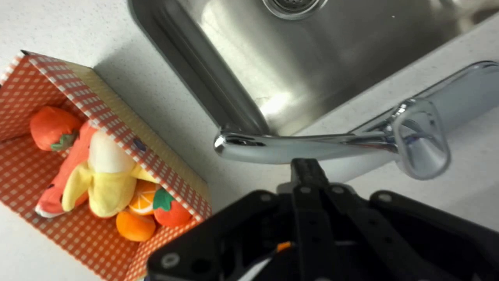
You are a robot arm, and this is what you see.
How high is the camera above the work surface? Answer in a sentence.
The camera is at 361 mm.
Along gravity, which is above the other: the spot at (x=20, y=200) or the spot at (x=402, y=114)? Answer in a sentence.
The spot at (x=20, y=200) is higher.
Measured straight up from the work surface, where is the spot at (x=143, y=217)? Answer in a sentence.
It's 53 mm up.
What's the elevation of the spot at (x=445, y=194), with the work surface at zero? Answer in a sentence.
Its height is 0 mm.
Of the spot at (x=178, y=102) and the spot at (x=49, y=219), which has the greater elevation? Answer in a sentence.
The spot at (x=49, y=219) is higher.
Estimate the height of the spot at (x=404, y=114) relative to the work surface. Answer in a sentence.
It's 31 mm up.
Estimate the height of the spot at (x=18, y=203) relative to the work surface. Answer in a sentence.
Its height is 93 mm.
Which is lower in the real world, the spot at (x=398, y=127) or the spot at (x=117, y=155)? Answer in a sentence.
It's the spot at (x=398, y=127).
